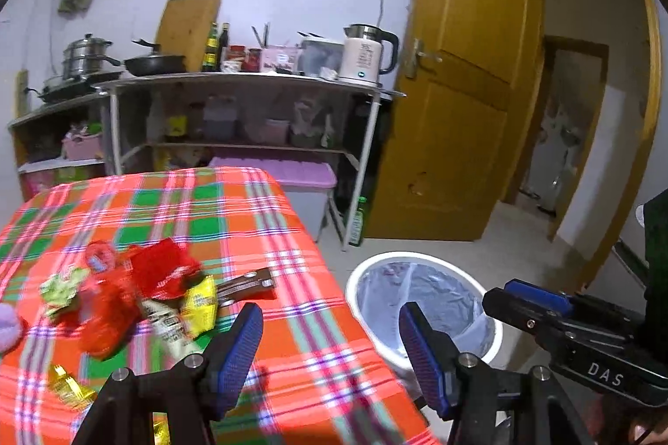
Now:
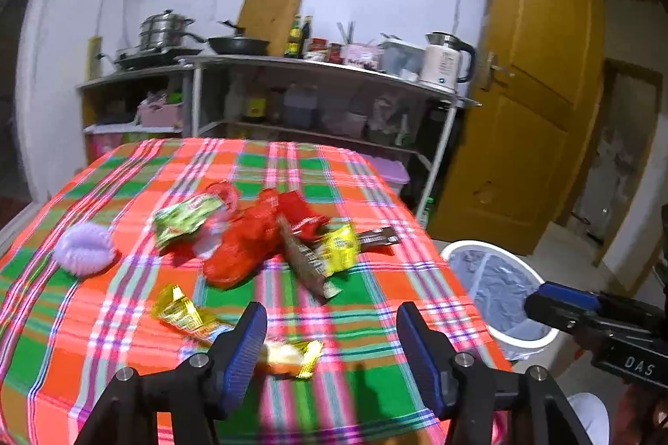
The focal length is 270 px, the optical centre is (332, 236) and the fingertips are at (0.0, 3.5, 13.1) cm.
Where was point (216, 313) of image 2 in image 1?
[95, 385]
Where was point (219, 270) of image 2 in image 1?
[89, 344]
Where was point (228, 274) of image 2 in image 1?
[98, 347]
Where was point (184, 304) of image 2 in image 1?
[66, 381]
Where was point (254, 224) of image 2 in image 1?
[112, 292]
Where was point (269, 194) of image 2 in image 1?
[129, 254]
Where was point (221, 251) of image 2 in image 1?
[91, 323]
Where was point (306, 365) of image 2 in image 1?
[157, 444]
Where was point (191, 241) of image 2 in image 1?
[73, 311]
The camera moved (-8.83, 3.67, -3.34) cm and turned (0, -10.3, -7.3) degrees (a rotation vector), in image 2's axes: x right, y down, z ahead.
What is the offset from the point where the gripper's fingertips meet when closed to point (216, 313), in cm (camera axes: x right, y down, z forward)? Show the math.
Same point in image 1: (95, 385)
Lens distortion: too large to triangulate
Depth by eye ~ 19.8 cm
Right of the camera ~ -9.4 cm
Down from the camera ~ 6.2 cm
Offset = (right, down, depth) - fingertips = (-9.4, 6.2, 19.8) - (0.0, 3.5, 13.1) = (-9.4, 2.7, 6.7) cm
Would closing now pinch that exact spot? no
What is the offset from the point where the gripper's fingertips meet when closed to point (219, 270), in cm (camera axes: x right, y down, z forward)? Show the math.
Same point in image 1: (89, 344)
Lens distortion: too large to triangulate
Depth by eye ~ 20.8 cm
Right of the camera ~ -9.4 cm
Down from the camera ~ 2.8 cm
Offset = (right, down, depth) - fingertips = (-9.4, 2.8, 20.8) - (0.0, 3.5, 13.1) = (-9.4, -0.7, 7.7) cm
Would closing now pinch that exact spot? no
